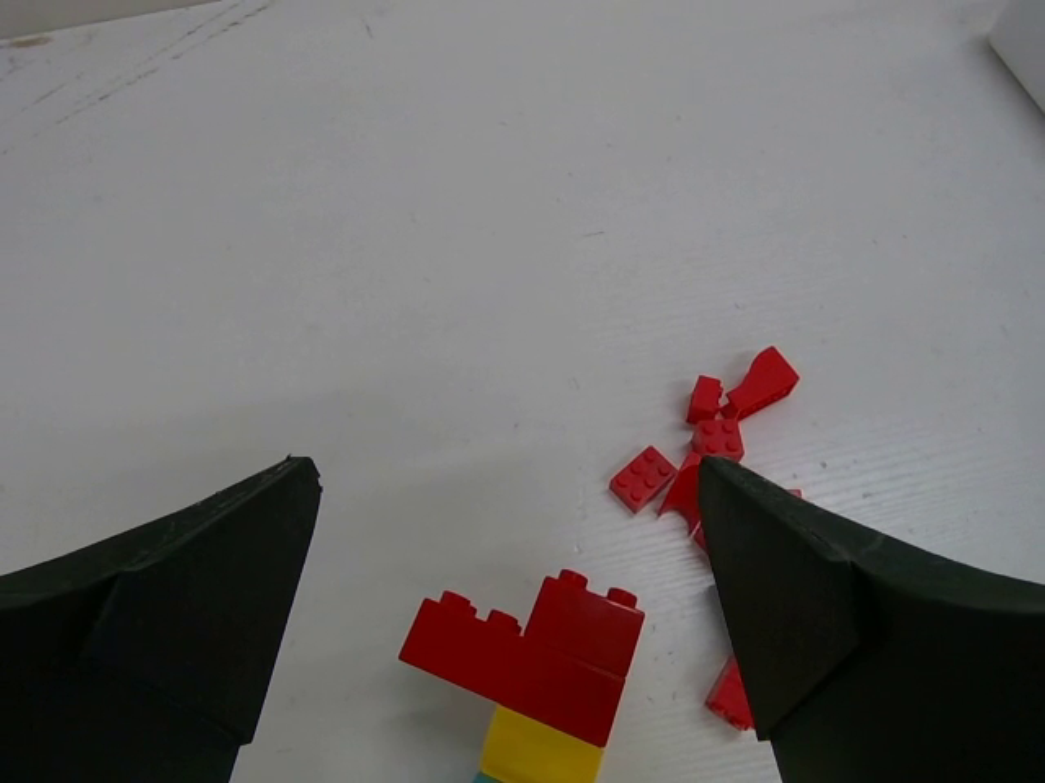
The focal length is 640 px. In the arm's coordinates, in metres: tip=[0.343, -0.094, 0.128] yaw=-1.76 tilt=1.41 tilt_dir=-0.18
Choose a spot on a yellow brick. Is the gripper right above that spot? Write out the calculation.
Yellow brick: at (524, 751)
Spot straight below the gripper: (533, 589)
Gap right in the picture ≈ 0.001 m
Gap up in the picture ≈ -0.058 m
Picture right, in the arm's axes = (cos(yaw), sin(yaw)) = (cos(-1.76), sin(-1.76)) = (-0.188, -0.982)
Picture up, in the arm's axes = (-sin(yaw), cos(yaw)) = (0.982, -0.188)
Move = gap right × picture right + gap up × picture up = 0.001 × (-0.188, -0.982) + (-0.058) × (0.982, -0.188) = (-0.057, 0.010) m
Target = tip + move = (0.343, -0.094) + (-0.057, 0.010) = (0.286, -0.084) m
Distance to move = √((-0.057)² + 0.010²) = 0.058 m
Lined up (within 0.02 m)? 0.058 ≥ 0.02, so no
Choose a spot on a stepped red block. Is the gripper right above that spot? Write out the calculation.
Stepped red block: at (582, 623)
Spot straight below the gripper: (533, 589)
Gap right in the picture ≈ 0.018 m
Gap up in the picture ≈ -0.025 m
Picture right, in the arm's axes = (cos(yaw), sin(yaw)) = (cos(-1.76), sin(-1.76)) = (-0.188, -0.982)
Picture up, in the arm's axes = (-sin(yaw), cos(yaw)) = (0.982, -0.188)
Move = gap right × picture right + gap up × picture up = 0.018 × (-0.188, -0.982) + (-0.025) × (0.982, -0.188) = (-0.028, -0.013) m
Target = tip + move = (0.343, -0.094) + (-0.028, -0.013) = (0.315, -0.107) m
Distance to move = √((-0.028)² + (-0.013)²) = 0.031 m
Lined up (within 0.02 m)? 0.031 ≥ 0.02, so no
